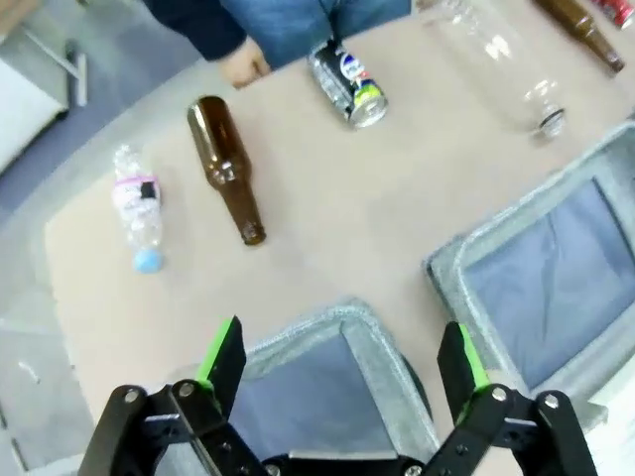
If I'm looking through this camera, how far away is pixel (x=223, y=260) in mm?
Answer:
It's about 384 millimeters away.
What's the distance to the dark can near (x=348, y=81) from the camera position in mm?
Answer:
The depth is 353 millimeters.
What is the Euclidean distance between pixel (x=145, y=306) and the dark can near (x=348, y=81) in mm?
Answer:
I'd say 345 millimeters.
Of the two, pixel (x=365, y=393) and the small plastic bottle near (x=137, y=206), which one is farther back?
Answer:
That would be the small plastic bottle near (x=137, y=206).
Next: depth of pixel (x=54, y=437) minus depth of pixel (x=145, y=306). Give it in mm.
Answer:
That's about 697 millimeters.
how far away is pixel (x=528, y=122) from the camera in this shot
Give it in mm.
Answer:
Close to 353 millimeters.
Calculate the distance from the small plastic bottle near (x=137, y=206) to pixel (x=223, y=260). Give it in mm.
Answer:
That's roughly 131 millimeters.
